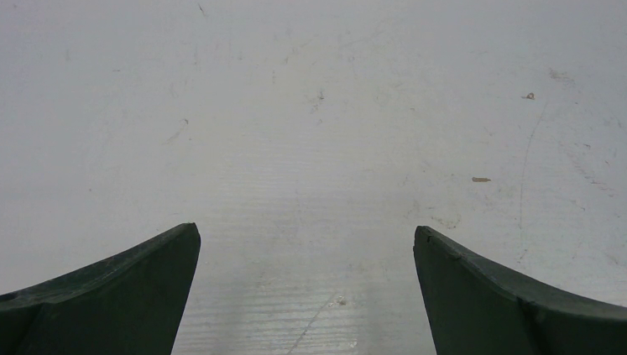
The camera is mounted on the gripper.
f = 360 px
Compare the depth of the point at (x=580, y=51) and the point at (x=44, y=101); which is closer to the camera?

The point at (x=44, y=101)

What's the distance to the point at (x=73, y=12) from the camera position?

30.2 cm

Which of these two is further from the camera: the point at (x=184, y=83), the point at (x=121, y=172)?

The point at (x=184, y=83)

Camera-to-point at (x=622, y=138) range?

25.9 cm

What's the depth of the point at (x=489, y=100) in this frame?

27.2 cm

